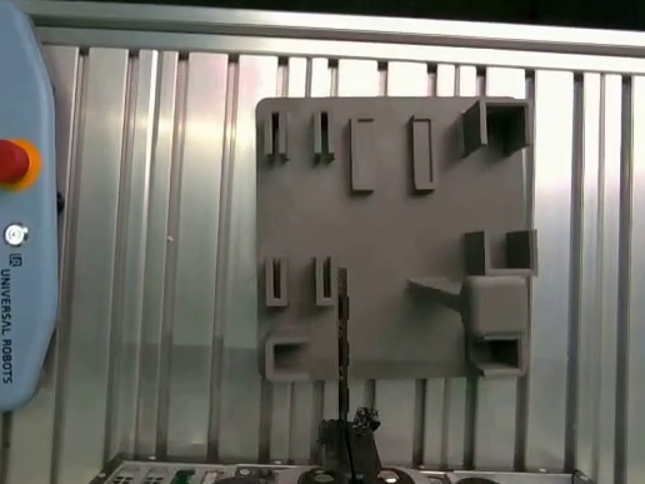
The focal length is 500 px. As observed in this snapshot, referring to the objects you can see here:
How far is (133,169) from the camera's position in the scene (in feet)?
1.25

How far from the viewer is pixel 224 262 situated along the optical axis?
38.2cm

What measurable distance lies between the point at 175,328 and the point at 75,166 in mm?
148

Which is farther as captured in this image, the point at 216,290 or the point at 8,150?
the point at 216,290

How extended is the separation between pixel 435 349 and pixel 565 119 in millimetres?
211

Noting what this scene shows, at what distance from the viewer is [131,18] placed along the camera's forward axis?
0.38 m

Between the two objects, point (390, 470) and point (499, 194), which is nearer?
point (390, 470)

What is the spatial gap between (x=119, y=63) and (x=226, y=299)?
0.671 ft

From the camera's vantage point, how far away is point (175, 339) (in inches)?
14.93

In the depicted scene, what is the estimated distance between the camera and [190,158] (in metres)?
0.38

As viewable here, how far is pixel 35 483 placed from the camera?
1.215ft

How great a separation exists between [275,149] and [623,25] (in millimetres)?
1266

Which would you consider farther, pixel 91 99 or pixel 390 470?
pixel 91 99

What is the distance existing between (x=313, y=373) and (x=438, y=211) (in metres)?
0.16

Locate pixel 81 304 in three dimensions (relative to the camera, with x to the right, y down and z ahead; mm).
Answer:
(-185, 48, 377)

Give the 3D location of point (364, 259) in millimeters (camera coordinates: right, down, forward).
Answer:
(32, 13, 380)

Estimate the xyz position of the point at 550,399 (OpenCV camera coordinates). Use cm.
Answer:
(17.8, 12.3, 38.9)

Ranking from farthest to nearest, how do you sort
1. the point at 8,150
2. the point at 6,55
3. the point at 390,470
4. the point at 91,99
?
the point at 91,99
the point at 6,55
the point at 8,150
the point at 390,470

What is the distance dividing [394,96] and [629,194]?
20.4cm

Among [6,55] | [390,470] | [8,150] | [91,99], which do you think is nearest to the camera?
[390,470]

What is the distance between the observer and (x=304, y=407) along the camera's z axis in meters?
0.38

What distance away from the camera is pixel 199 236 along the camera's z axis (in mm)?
382

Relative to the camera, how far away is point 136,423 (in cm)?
37.6
